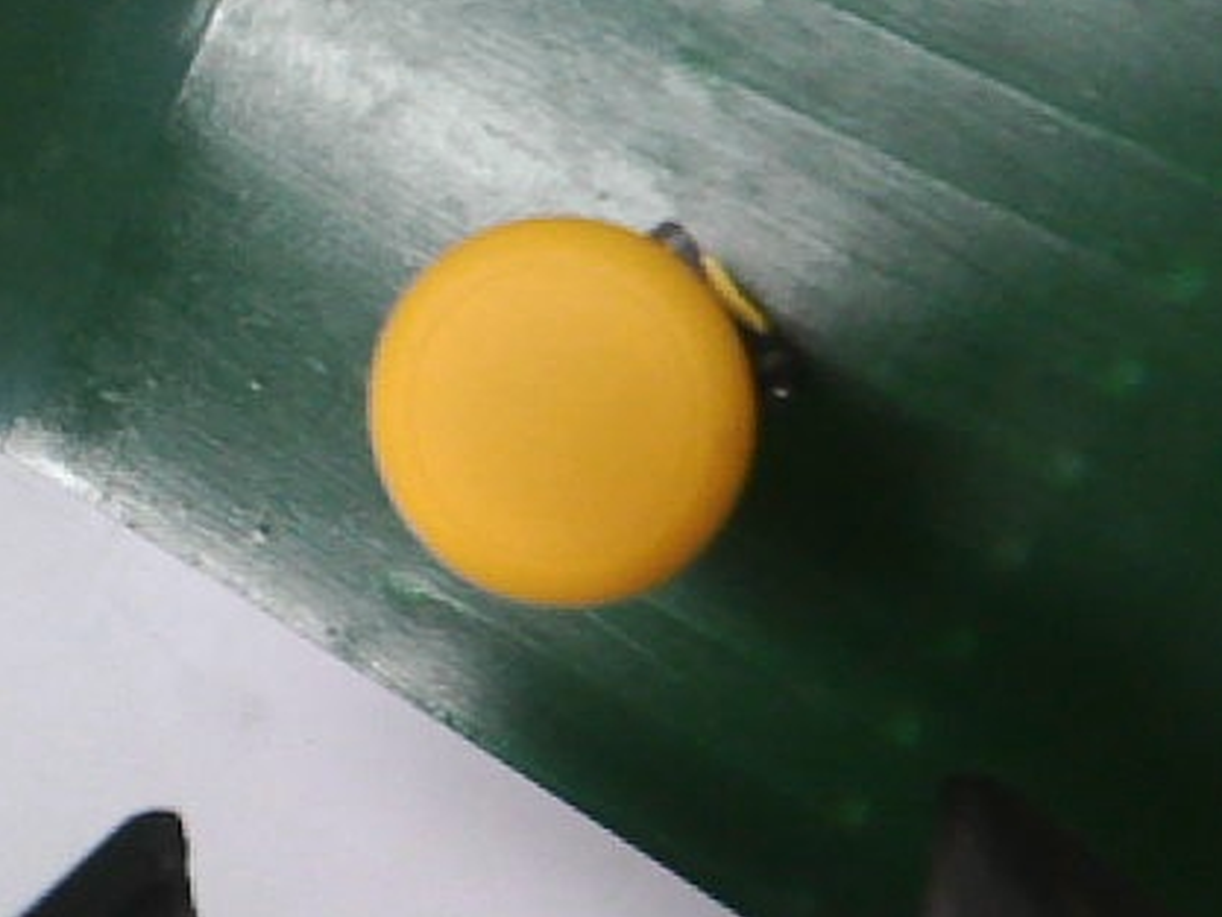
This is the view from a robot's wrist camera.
The real width of the yellow button is roughly 38 millimeters.
In this image, the depth of the yellow button is roughly 139 millimeters.
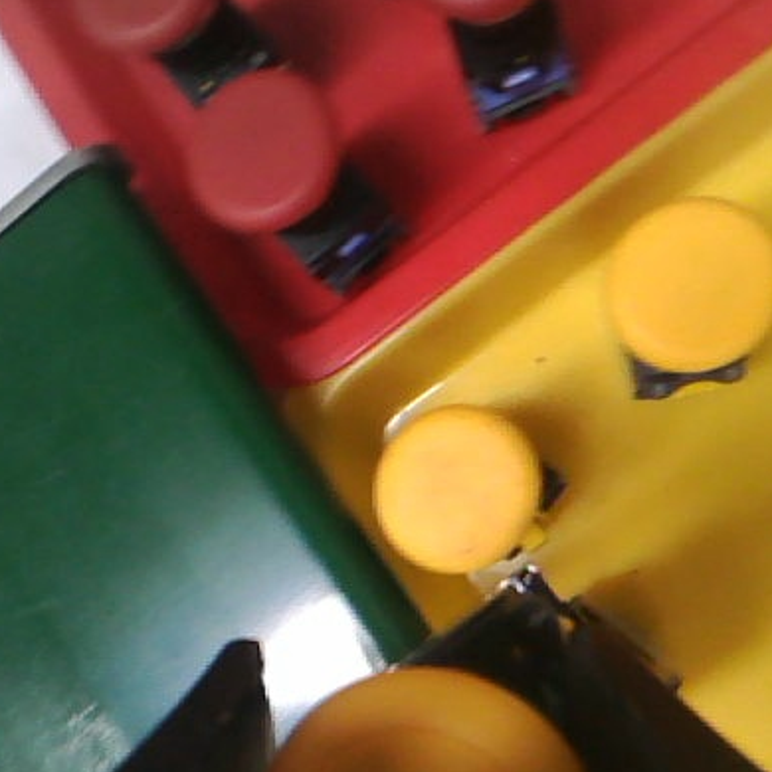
The real width of the red button at x=264, y=161 is roughly 37 millimeters.
In this image, the depth of the yellow button at x=695, y=280 is roughly 216 millimeters.
